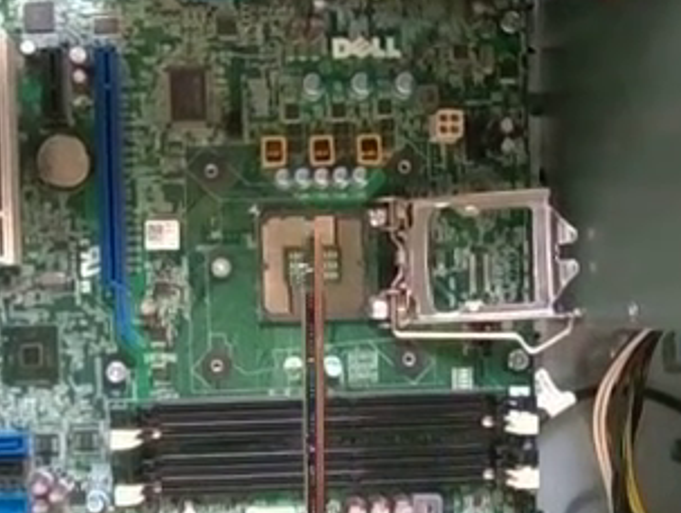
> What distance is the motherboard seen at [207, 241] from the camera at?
about 34.3 cm
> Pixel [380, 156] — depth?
about 34.5 cm
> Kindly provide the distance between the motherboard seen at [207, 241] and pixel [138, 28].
about 8.6 cm
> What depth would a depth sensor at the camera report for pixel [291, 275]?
about 34.4 cm
